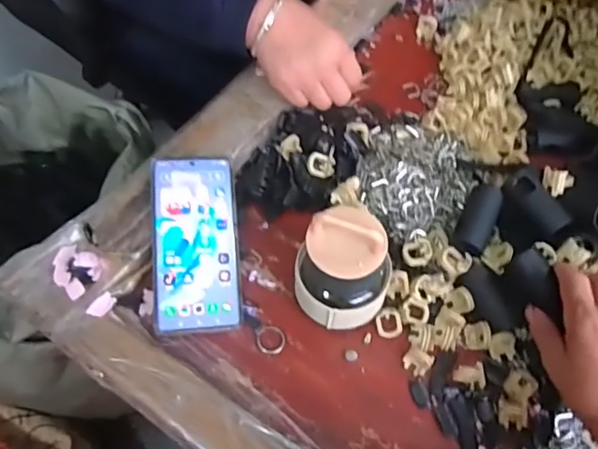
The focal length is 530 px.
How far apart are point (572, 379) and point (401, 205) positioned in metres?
0.209

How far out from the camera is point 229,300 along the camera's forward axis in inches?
18.50

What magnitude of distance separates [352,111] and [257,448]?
1.162ft

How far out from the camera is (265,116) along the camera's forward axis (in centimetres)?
54.5

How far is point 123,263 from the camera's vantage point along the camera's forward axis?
0.472m

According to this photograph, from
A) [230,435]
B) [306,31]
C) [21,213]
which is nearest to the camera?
[230,435]

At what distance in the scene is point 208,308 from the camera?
46.4 centimetres

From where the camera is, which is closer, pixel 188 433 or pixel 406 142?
pixel 188 433

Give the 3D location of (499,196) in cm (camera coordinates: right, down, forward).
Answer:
(17.9, -2.5, 47.0)

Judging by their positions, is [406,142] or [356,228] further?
[406,142]

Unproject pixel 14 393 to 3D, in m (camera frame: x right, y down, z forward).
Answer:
(-0.415, 0.246, 0.768)

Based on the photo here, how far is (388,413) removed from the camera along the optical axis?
17.22 inches

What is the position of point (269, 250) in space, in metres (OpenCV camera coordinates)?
(-0.028, 0.025, 0.511)

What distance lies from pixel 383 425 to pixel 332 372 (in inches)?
2.34

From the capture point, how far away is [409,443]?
0.425 meters

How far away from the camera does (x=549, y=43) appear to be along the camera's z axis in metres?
0.592

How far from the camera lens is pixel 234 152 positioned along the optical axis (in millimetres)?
530

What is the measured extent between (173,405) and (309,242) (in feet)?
0.564

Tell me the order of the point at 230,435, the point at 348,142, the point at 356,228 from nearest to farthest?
1. the point at 356,228
2. the point at 230,435
3. the point at 348,142

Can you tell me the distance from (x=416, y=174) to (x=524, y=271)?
138 mm

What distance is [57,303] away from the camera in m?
0.461

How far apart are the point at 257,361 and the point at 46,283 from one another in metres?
0.201
